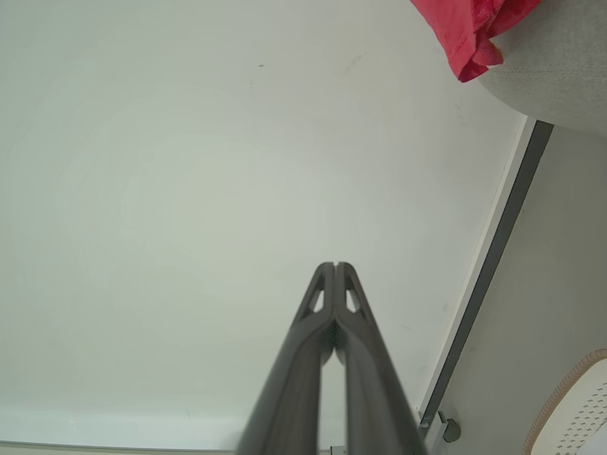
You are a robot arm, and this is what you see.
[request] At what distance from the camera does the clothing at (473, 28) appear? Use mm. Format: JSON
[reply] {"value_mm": 202}
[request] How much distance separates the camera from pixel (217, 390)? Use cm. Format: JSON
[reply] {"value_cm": 95.8}
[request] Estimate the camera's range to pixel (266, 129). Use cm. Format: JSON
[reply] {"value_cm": 62.4}
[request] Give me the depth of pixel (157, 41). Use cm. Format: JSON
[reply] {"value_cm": 56.8}
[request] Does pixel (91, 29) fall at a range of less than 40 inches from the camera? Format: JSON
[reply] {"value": true}
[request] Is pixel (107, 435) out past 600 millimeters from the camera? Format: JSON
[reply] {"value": true}
